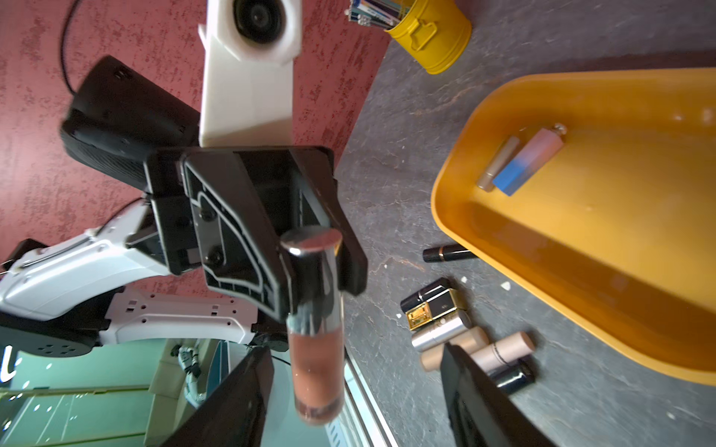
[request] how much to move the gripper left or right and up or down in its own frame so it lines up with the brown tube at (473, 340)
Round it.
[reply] 13 cm to the right, then 14 cm down.
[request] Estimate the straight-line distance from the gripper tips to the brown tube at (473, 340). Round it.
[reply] 23 cm.
